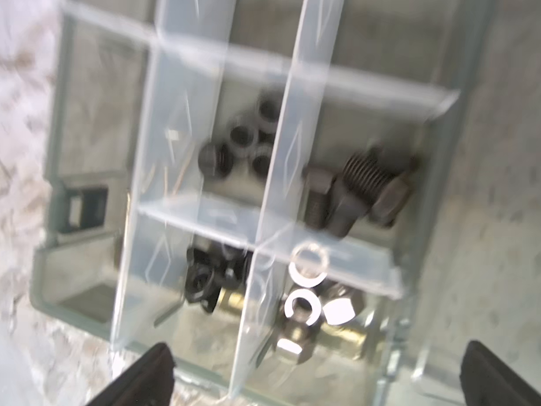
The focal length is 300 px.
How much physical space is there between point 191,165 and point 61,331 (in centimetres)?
17.6

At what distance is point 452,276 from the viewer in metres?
0.157

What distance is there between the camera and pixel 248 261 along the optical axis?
0.191 metres

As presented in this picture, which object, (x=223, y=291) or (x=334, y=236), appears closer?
(x=334, y=236)

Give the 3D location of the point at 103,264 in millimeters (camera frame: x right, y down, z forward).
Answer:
(-119, 41, 243)

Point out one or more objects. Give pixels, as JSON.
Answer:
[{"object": "organiser box", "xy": [57, 279]}]

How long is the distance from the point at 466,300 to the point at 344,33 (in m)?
0.159

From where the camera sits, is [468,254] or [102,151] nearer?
[468,254]

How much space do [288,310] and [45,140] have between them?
0.698 ft

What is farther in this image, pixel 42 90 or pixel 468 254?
pixel 42 90

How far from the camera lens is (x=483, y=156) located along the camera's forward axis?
0.473ft

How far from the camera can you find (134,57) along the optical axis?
21.3 centimetres

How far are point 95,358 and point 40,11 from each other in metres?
0.241

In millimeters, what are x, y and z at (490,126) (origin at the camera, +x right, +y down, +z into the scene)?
(118, -38, 141)

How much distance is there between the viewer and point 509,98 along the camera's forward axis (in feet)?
0.448

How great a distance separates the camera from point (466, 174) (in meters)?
0.148

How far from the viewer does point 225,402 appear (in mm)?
222

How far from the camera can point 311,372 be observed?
194 millimetres
